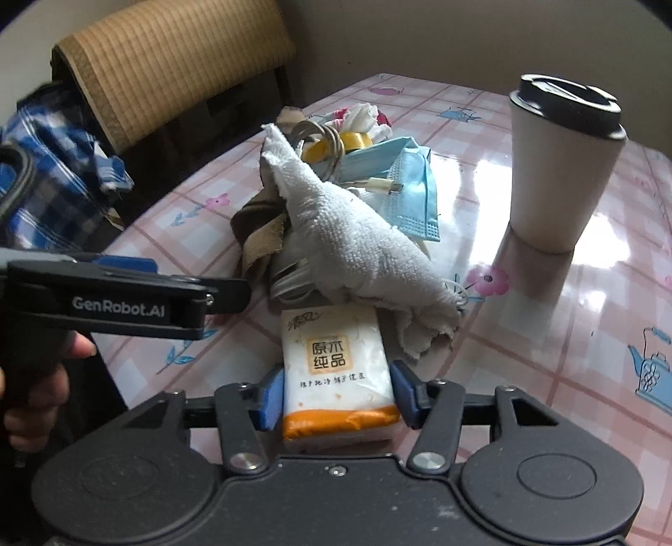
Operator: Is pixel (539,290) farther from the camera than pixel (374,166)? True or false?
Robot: false
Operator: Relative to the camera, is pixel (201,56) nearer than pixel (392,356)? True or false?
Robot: false
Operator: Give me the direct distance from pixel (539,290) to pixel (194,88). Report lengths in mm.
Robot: 948 millimeters
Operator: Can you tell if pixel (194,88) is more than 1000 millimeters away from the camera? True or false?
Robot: false
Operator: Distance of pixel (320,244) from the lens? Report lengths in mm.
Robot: 147 millimeters
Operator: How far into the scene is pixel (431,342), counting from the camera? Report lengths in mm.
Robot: 169 millimeters
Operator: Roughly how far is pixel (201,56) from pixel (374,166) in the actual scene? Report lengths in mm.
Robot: 856 millimeters
